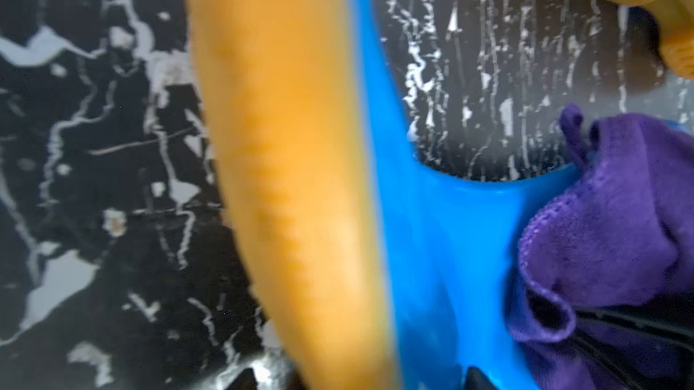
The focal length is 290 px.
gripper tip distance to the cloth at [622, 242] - 13 centimetres
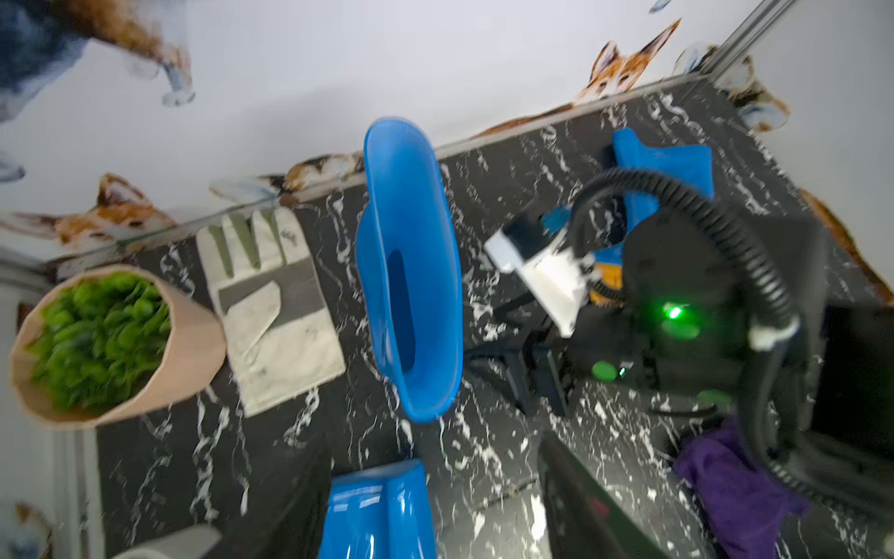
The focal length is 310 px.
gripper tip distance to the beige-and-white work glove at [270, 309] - 39 centimetres
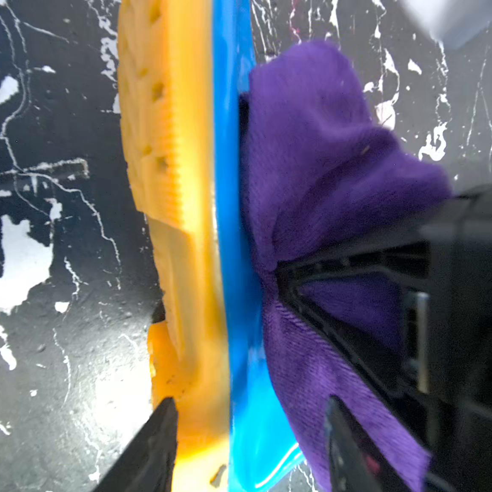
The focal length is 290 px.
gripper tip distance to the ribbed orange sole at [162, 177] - 8 centimetres
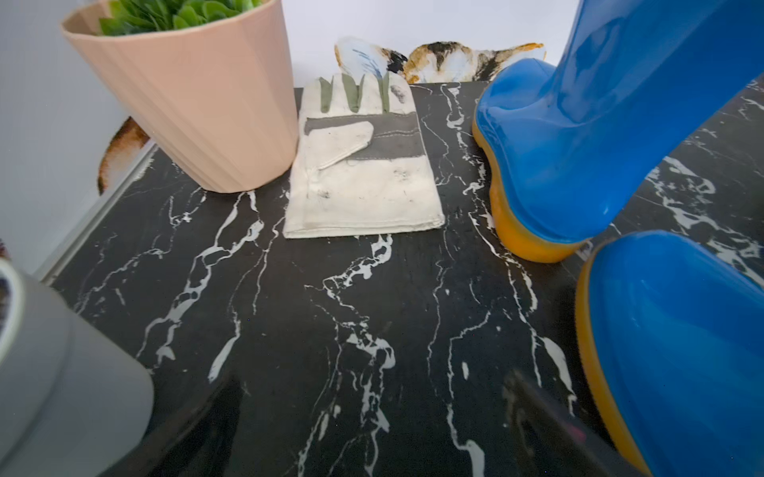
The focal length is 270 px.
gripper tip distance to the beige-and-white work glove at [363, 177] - 18 centimetres
